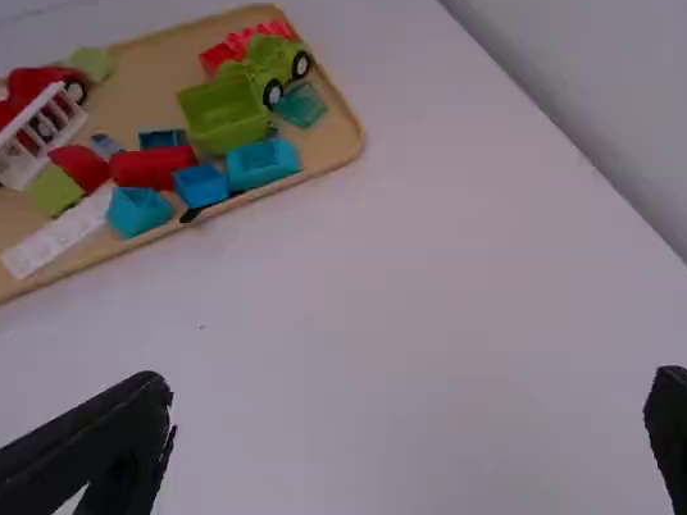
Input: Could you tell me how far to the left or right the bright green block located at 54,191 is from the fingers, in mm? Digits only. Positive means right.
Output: -287
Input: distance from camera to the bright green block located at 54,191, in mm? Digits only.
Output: 401
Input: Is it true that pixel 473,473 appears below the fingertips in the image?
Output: yes
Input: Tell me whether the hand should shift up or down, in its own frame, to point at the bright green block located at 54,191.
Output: down
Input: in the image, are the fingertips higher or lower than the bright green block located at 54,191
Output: lower
